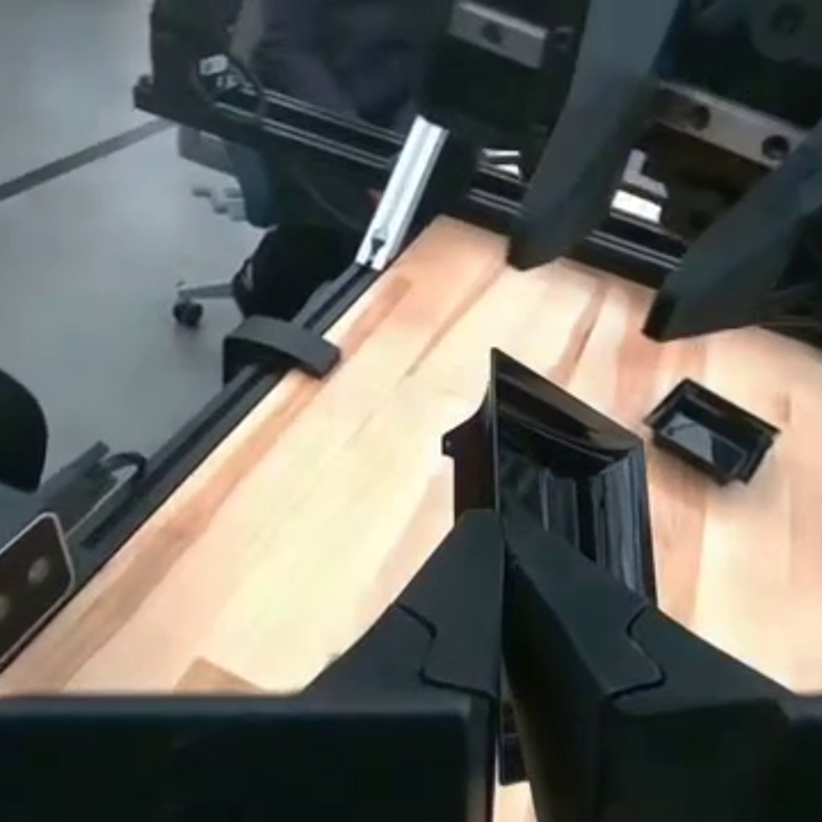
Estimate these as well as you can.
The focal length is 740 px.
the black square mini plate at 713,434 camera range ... 42 cm
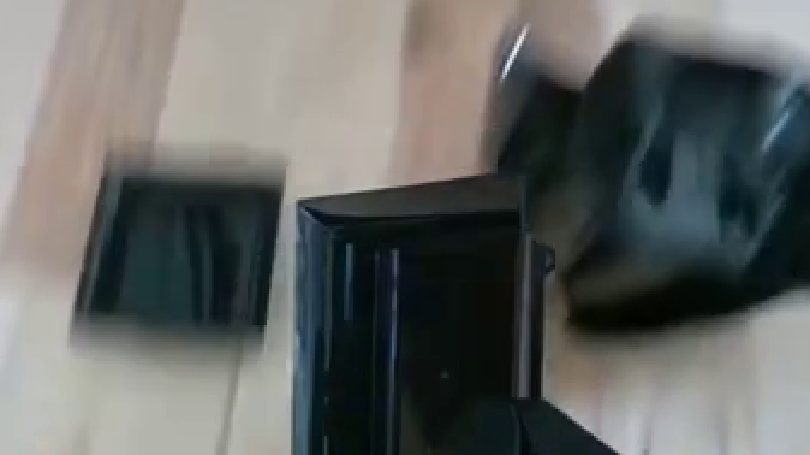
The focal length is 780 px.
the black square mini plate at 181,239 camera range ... 27 cm
